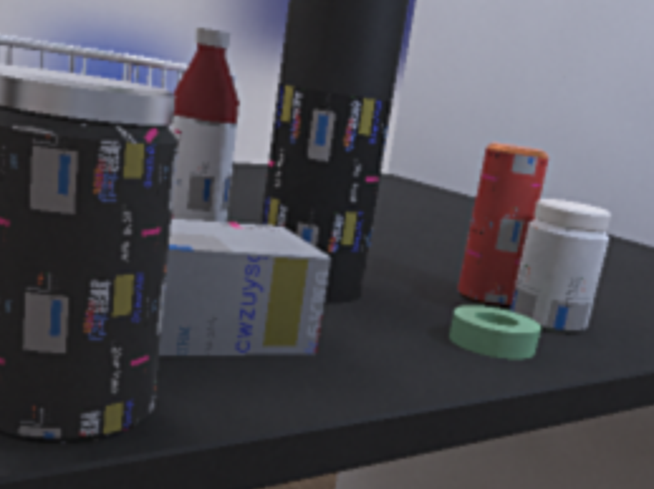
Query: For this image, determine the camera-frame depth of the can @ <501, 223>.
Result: roughly 26.7in
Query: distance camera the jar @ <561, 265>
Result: roughly 24.5in
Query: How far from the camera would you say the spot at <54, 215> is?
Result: roughly 12.4in
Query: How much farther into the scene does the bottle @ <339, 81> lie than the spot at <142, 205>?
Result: roughly 10.2in
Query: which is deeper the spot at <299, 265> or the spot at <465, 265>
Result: the spot at <465, 265>
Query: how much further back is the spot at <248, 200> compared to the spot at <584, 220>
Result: roughly 17.7in
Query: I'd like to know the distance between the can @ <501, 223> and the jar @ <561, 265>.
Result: roughly 2.9in
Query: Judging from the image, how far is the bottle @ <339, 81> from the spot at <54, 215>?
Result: roughly 12.4in
